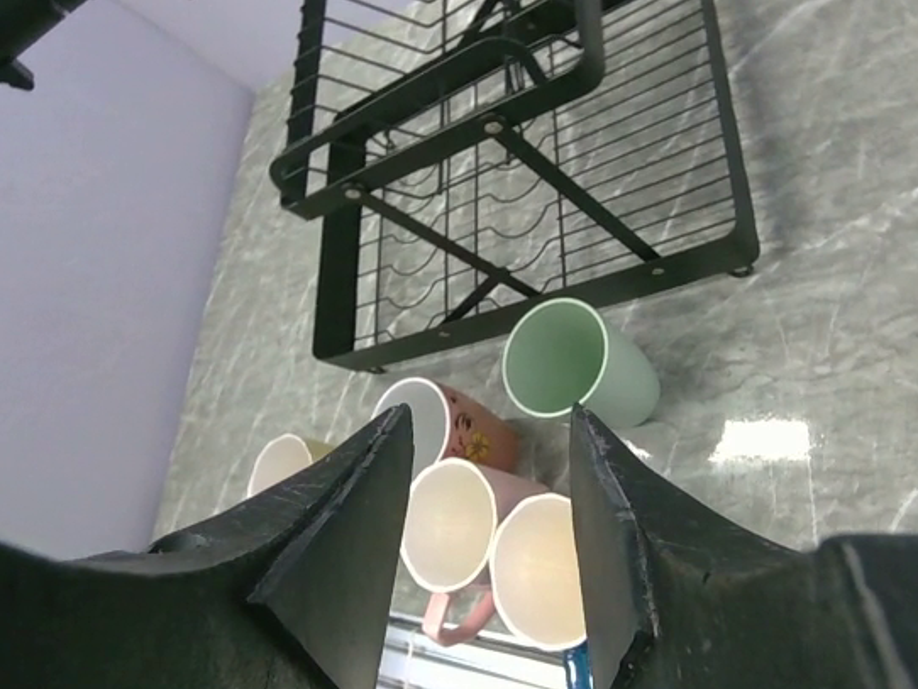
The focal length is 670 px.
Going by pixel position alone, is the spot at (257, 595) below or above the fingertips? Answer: below
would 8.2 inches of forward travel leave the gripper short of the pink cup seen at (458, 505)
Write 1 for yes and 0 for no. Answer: 0
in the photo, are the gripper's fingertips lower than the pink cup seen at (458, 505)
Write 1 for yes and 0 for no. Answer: 0
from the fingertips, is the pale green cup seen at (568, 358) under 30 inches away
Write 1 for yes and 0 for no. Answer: 1
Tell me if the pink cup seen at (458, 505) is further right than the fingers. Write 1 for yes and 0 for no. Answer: 0
